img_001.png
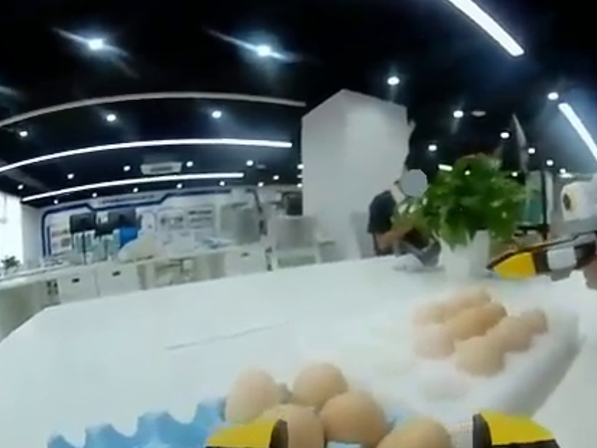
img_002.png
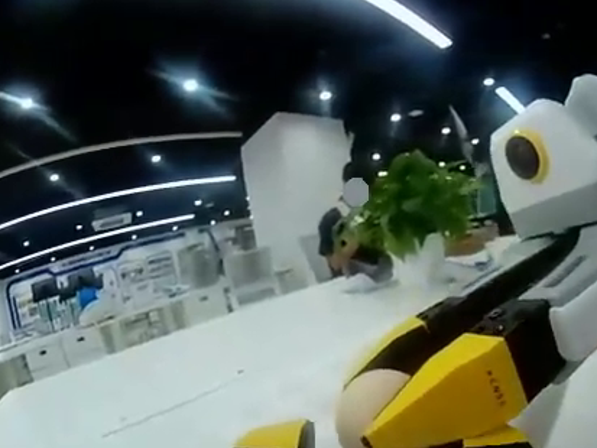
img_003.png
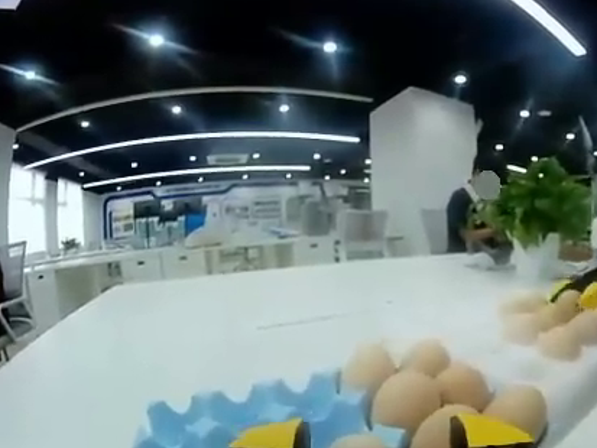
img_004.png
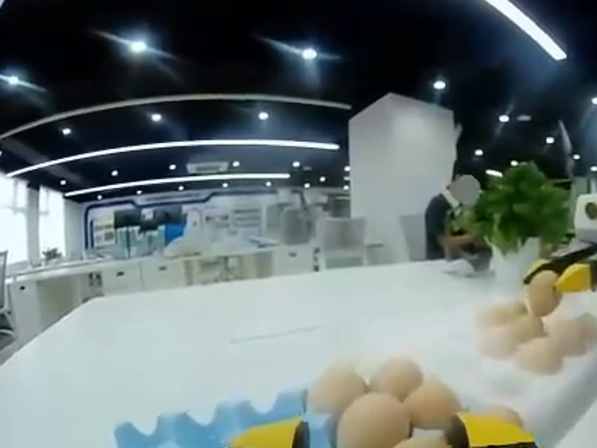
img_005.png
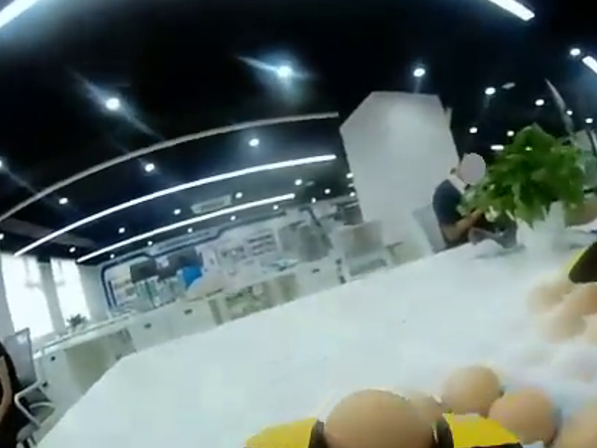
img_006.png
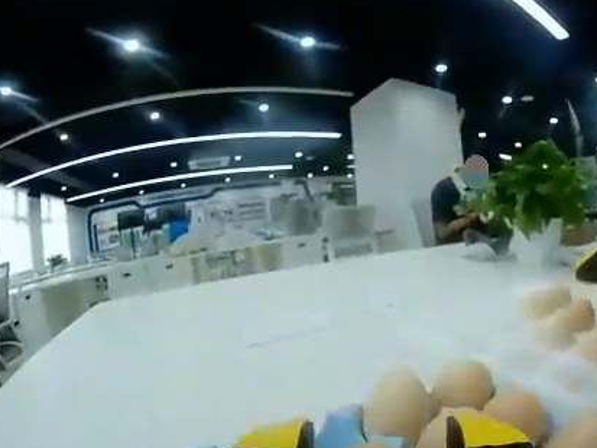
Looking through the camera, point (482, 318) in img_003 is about 0.30 m away.
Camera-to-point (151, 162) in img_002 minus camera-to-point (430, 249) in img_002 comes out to 3.68 m.
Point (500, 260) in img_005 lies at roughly 0.67 m from the camera.
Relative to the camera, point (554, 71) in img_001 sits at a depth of 2.38 m.
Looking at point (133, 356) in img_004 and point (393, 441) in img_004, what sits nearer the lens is point (393, 441) in img_004.
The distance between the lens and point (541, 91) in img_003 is 2.81 m.
